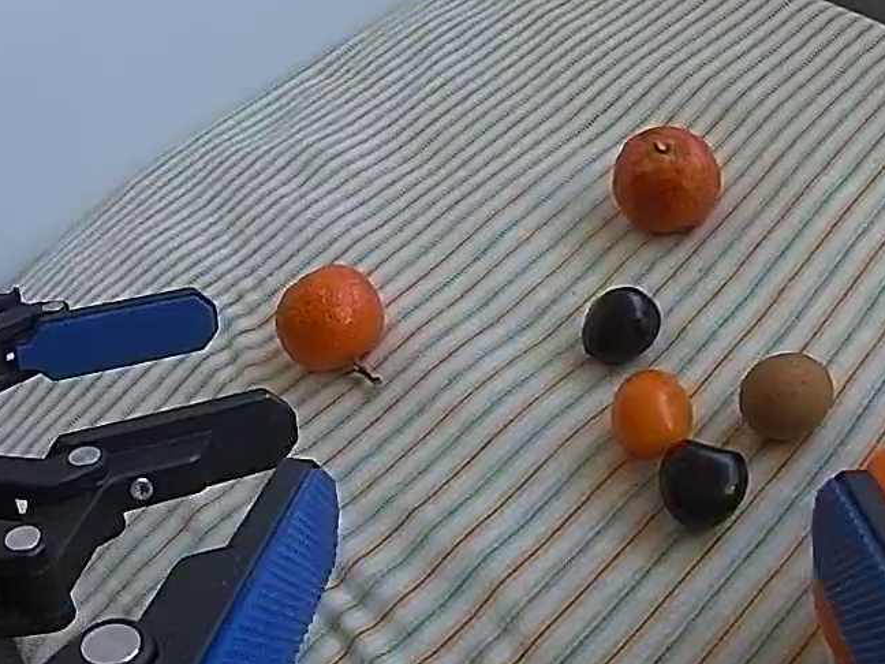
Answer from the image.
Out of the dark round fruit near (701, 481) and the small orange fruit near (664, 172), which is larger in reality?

The small orange fruit.

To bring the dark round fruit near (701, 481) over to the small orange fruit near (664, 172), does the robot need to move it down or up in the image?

Up.

